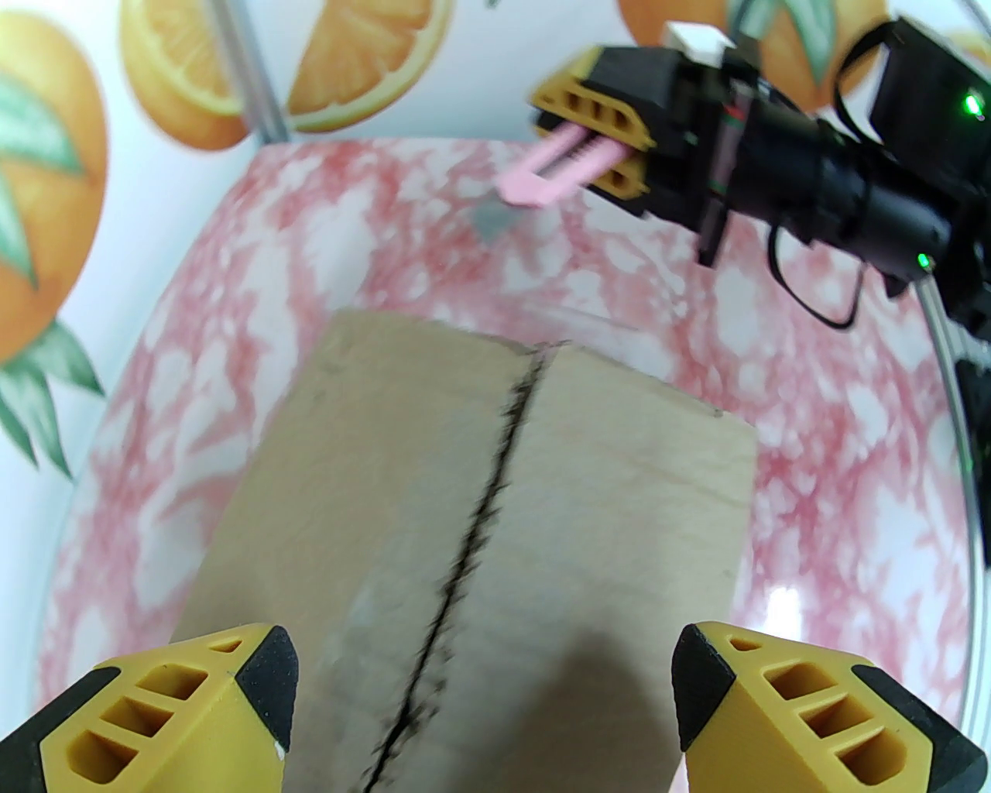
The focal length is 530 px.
The end effector points straight at the box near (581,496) after shifting 1.1 inches right and 0.4 inches up.
The end effector points straight at the pink utility knife after shifting 1.4 inches right and 2.9 inches up.
The fingertips would come level with the dark ragged slit after a forward move of 1.1 inches.
Relative to where the jaws point in the wrist view, the dark ragged slit is 0.2 inches up.
